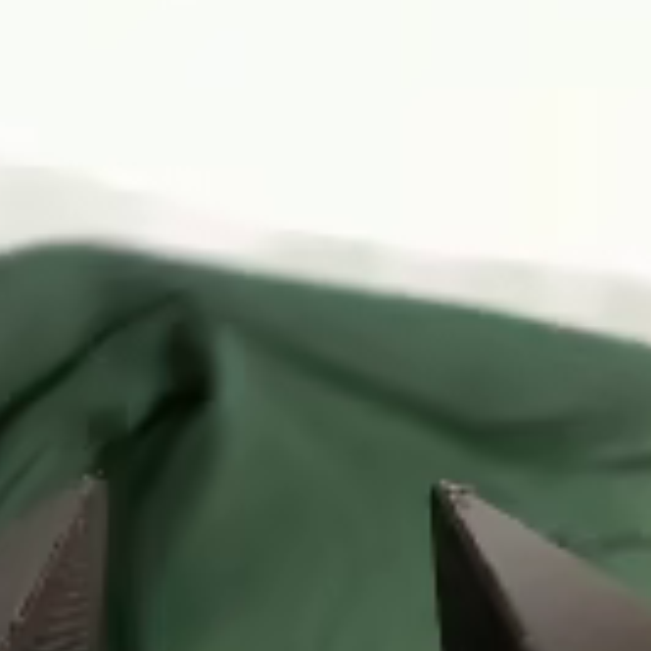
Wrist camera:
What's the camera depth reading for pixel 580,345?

38.5 centimetres.

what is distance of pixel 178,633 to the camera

29.8 centimetres.

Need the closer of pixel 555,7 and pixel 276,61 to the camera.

Pixel 276,61.

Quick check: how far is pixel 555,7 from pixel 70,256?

17.1 centimetres.

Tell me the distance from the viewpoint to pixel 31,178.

24.5 centimetres.

